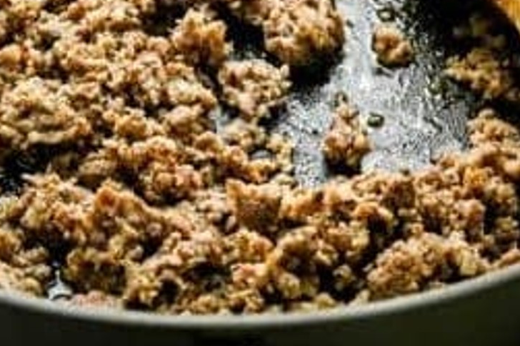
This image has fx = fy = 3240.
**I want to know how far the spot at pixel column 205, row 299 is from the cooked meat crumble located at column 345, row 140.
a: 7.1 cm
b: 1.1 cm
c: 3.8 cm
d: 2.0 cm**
a: 7.1 cm

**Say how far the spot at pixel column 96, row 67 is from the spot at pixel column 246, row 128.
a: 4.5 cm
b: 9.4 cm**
a: 4.5 cm

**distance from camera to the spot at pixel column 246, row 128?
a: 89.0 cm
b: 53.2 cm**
a: 89.0 cm

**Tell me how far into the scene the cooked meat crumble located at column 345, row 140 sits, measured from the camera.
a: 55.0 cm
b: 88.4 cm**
b: 88.4 cm

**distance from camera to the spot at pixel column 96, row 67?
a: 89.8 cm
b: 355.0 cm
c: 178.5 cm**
a: 89.8 cm

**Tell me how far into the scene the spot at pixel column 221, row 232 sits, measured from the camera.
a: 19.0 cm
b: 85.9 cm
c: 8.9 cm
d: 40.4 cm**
b: 85.9 cm

